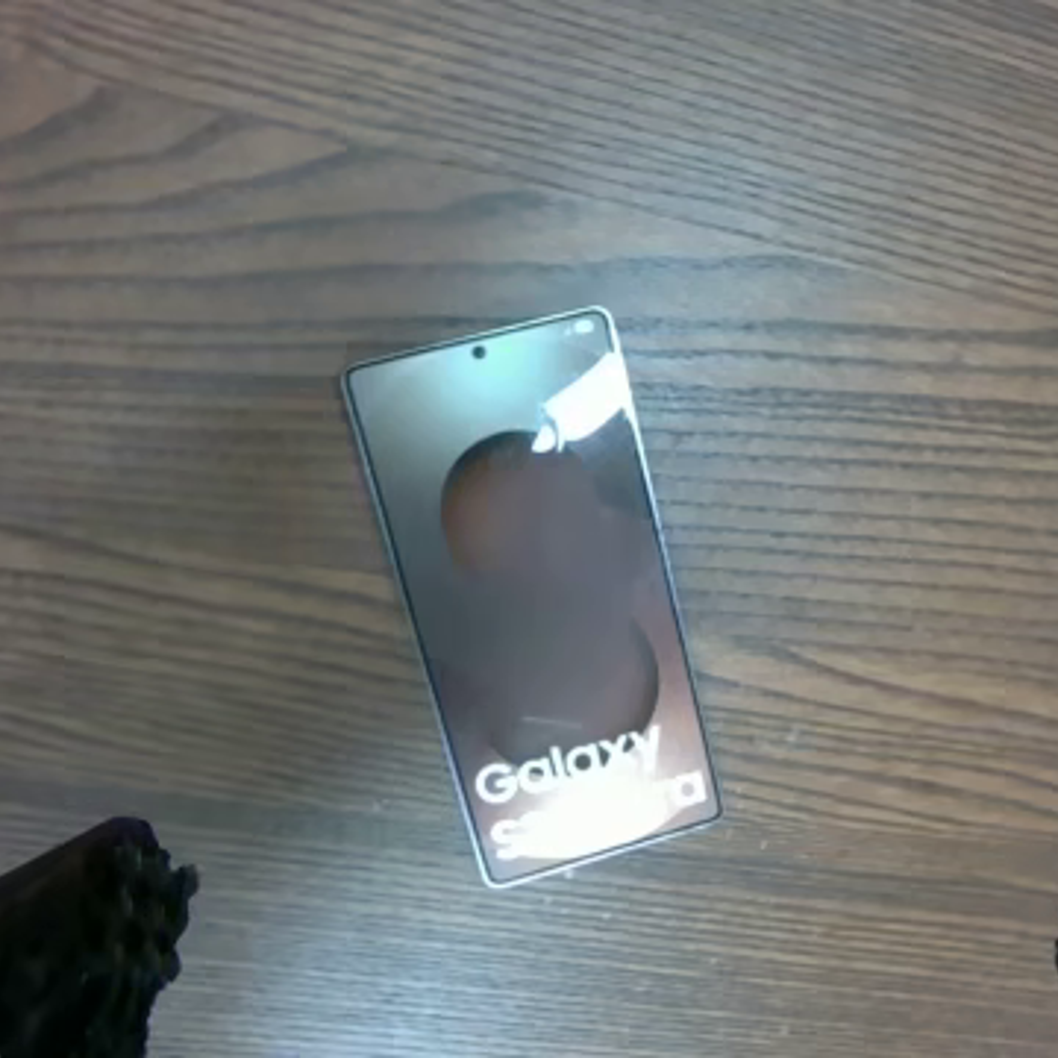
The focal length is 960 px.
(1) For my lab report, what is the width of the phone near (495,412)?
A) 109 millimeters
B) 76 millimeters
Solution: B
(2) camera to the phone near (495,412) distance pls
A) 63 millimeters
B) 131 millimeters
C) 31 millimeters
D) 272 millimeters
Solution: D
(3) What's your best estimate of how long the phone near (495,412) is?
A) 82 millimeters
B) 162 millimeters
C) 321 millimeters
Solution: B
